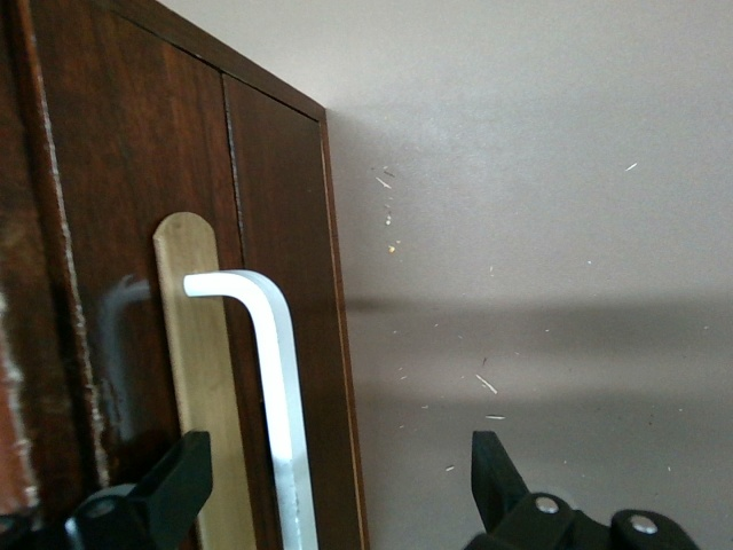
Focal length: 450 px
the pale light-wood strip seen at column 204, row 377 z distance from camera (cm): 15
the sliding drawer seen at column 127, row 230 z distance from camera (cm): 13
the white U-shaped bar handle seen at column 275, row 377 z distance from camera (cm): 14
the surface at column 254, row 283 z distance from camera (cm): 14
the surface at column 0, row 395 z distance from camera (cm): 10
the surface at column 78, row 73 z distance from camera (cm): 11
